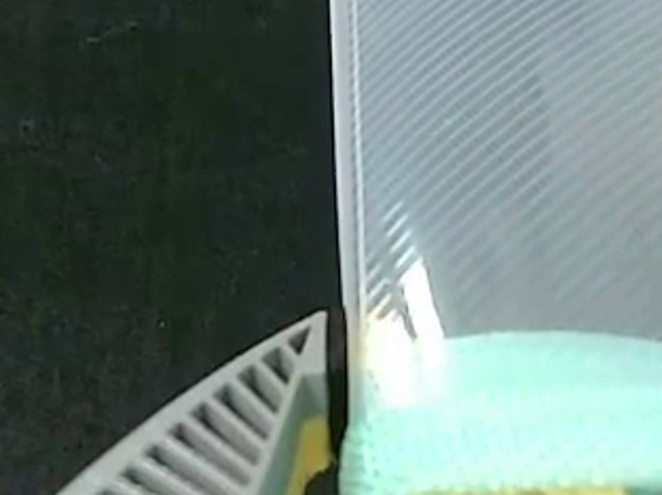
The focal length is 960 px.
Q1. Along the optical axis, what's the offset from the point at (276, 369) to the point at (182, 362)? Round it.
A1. Looks like 12 cm.

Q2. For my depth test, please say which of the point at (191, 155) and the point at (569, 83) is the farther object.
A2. The point at (191, 155).

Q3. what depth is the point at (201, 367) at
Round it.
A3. About 24 cm from the camera.

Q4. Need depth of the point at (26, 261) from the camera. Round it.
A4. Looks like 24 cm.

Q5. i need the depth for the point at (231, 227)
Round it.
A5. About 24 cm from the camera.

